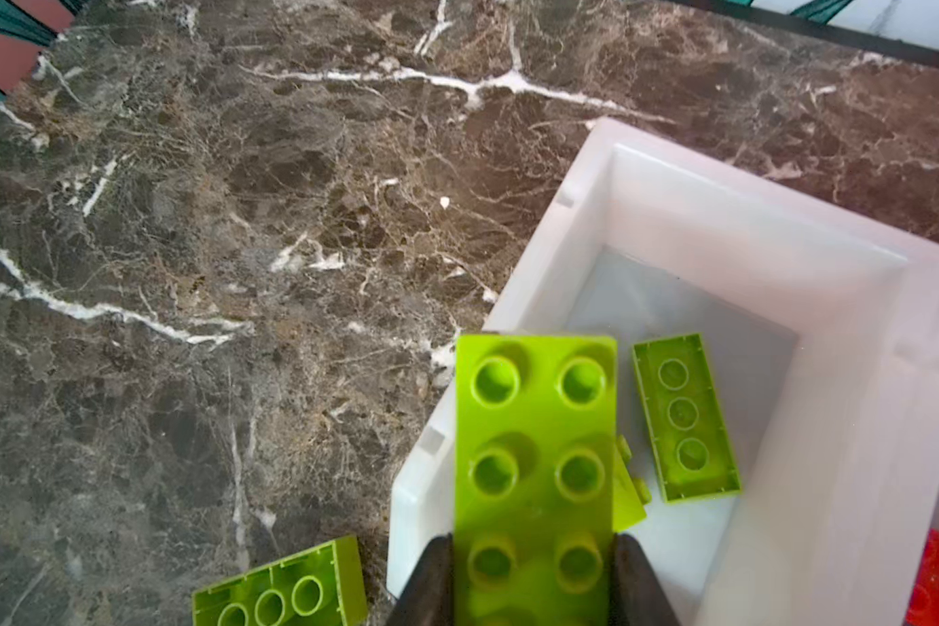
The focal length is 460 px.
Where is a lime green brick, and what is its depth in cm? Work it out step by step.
Pixel: (673, 373)
Edge pixels: (647, 427), (720, 411)
Apparent span = sqrt((720 - 647)^2 + (427 - 411)^2) = 75 px
Real span: about 3.1 cm
Depth = focal length * real span / apparent span = 460 * 3.1 / 75 = 19.0 cm
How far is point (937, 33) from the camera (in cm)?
27.1
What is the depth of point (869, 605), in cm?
11.4
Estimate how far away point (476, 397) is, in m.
0.087
